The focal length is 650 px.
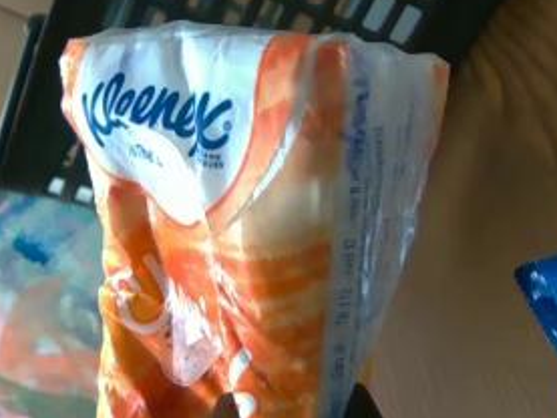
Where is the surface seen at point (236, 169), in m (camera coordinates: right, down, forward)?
(-0.005, -0.005, 0.075)

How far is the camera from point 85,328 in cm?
116.9

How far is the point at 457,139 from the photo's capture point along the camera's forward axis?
0.440 meters

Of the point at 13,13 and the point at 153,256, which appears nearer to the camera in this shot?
the point at 153,256

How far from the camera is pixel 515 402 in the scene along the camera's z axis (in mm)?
296

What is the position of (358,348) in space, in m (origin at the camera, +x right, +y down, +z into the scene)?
(0.010, 0.017, 0.081)

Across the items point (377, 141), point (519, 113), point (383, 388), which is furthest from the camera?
point (383, 388)

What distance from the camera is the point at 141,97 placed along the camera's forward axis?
0.081 meters

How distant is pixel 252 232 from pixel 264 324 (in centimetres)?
1.1

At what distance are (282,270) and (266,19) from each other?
38.3cm

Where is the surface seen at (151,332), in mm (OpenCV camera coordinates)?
(-19, 19, 98)

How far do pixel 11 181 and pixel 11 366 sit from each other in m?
0.830

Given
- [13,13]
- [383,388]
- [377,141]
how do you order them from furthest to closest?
[13,13]
[383,388]
[377,141]

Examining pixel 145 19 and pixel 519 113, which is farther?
pixel 145 19

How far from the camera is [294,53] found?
72 millimetres

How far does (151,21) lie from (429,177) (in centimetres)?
21.6

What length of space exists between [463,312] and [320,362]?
0.303m

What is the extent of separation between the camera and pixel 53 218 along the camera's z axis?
3.522 feet

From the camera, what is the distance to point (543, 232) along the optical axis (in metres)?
0.322

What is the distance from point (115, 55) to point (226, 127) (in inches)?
0.80

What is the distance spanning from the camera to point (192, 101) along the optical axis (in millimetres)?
77

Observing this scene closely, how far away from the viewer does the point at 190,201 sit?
80mm

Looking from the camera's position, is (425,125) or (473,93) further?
(473,93)
